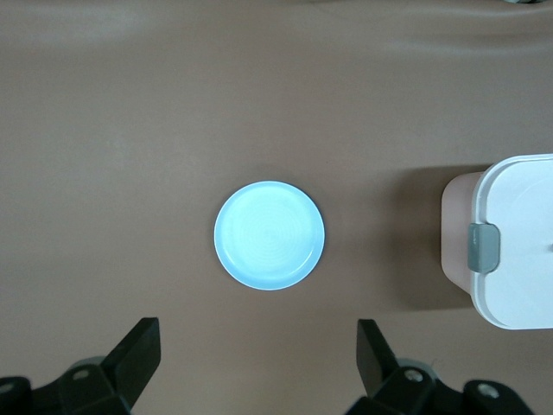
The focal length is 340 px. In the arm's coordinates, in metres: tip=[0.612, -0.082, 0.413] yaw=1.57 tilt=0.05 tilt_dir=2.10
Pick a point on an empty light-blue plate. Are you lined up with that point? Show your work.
Empty light-blue plate: pixel (269, 234)
Spot straight below the gripper: (263, 232)
Offset right in the image ~ 0.010 m
Offset up in the image ~ -0.003 m
Image right, in the arm's axes = (cos(yaw), sin(yaw)) = (cos(1.57), sin(1.57)) = (0.001, 1.000)
Image up, in the arm's axes = (-sin(yaw), cos(yaw)) = (-1.000, 0.001)
Move = offset right * image right + offset up * image up = 0.010 * (0.001, 1.000) + (-0.003) * (-1.000, 0.001) = (0.003, 0.010) m
Target = tip + move = (0.612, -0.082) + (0.003, 0.010) = (0.615, -0.072) m
Distance to move = sqrt(0.003**2 + 0.010**2) = 0.010 m
Lined up (within 0.02 m)? 0.010 < 0.02, so yes
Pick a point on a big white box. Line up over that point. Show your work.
Big white box: pixel (518, 242)
Spot straight below the gripper: (263, 232)
Offset right in the image ~ 0.338 m
Offset up in the image ~ -0.001 m
Image right, in the arm's axes = (cos(yaw), sin(yaw)) = (cos(1.57), sin(1.57)) = (0.001, 1.000)
Image up, in the arm's axes = (-sin(yaw), cos(yaw)) = (-1.000, 0.001)
Move = offset right * image right + offset up * image up = 0.338 * (0.001, 1.000) + (-0.001) * (-1.000, 0.001) = (0.001, 0.338) m
Target = tip + move = (0.612, -0.082) + (0.001, 0.338) = (0.613, 0.256) m
Distance to move = sqrt(0.001**2 + 0.338**2) = 0.338 m
Lined up to begin with (within 0.02 m)? 0.338 >= 0.02, so no
